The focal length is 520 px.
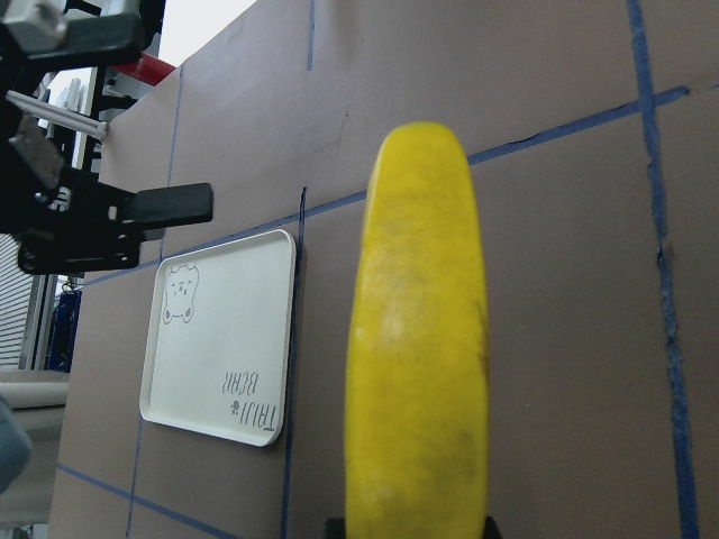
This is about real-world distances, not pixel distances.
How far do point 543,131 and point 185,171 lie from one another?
2.220 ft

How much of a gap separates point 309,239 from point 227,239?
19.8 cm

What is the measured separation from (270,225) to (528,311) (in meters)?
0.397

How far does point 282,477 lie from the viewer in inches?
23.29

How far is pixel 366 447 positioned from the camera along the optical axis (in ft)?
0.389

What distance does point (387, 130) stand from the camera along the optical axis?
573 millimetres

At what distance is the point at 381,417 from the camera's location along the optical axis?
118mm

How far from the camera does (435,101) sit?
0.530 meters

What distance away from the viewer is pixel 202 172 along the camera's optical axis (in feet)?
2.877

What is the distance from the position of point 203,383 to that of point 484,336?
69.0 cm

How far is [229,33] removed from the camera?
2.950 feet

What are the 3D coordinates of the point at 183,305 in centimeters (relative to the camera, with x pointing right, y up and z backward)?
(-28.5, -6.2, -83.7)

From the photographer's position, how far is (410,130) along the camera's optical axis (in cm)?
15.5

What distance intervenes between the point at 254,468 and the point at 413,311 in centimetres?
57.8

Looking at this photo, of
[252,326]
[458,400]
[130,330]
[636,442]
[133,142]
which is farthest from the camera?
[133,142]

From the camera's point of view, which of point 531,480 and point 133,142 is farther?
point 133,142

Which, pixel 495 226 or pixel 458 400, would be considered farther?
pixel 495 226

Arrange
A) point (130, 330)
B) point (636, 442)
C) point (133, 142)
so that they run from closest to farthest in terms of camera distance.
point (636, 442) → point (130, 330) → point (133, 142)

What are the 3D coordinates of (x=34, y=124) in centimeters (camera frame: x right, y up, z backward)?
(-16.6, 7.3, -26.4)

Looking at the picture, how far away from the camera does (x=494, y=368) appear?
0.429m

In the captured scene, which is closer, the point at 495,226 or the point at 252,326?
the point at 495,226

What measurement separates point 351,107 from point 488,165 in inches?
8.85

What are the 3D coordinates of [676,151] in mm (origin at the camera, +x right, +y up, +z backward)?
(220, 81, -361)
